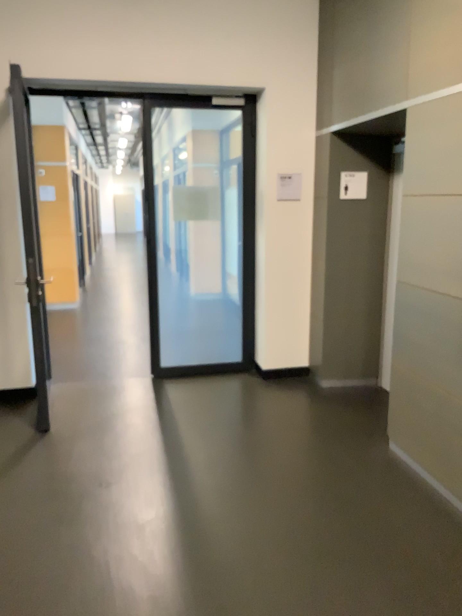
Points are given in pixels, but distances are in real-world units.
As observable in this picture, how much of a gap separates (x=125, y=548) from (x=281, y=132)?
128 inches

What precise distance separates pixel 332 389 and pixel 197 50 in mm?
2917

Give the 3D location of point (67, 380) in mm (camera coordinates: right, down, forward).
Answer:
(-1425, 692, 4555)

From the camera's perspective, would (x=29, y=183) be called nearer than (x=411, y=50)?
No

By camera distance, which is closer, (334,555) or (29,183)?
(334,555)

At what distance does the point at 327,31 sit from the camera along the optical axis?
4023 mm

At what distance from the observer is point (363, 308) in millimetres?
4309

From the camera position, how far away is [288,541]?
2445 millimetres

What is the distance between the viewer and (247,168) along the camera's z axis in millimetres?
4438

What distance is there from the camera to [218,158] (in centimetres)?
449

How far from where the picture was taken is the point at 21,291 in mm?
4039

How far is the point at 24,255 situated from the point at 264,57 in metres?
2.44

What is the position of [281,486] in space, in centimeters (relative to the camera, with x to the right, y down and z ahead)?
(29, 103, 290)

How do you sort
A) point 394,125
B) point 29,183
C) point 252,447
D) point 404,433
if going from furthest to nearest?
point 29,183 → point 394,125 → point 252,447 → point 404,433

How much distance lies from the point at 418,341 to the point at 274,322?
5.73 ft

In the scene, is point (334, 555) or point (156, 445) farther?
point (156, 445)

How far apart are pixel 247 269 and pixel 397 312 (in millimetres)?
1815

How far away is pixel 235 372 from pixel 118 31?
2.99 metres

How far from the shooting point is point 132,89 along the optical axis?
4020 mm

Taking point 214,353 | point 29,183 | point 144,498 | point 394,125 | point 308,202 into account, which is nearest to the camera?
point 144,498

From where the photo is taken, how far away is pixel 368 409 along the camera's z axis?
399 centimetres

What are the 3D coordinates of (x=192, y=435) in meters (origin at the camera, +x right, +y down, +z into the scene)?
(-0.26, 0.91, 3.54)

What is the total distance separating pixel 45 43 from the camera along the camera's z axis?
12.4ft
